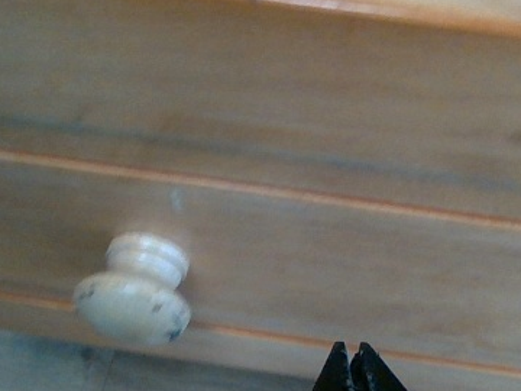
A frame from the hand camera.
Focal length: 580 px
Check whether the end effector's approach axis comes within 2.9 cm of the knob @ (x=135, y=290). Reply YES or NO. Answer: NO
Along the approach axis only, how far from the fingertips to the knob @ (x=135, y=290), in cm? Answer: 2.1 cm
